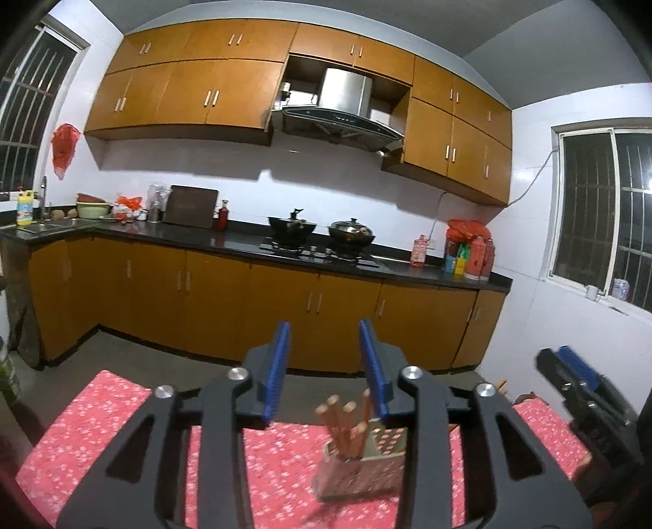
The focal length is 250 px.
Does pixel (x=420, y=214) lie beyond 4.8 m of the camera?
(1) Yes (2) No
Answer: (2) No
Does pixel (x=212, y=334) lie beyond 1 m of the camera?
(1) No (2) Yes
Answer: (2) Yes
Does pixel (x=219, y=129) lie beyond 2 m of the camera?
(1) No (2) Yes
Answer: (1) No
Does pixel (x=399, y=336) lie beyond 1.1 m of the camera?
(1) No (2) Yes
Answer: (2) Yes
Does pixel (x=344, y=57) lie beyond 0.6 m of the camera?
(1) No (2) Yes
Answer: (2) Yes
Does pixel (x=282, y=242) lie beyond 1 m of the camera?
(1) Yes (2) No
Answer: (1) Yes
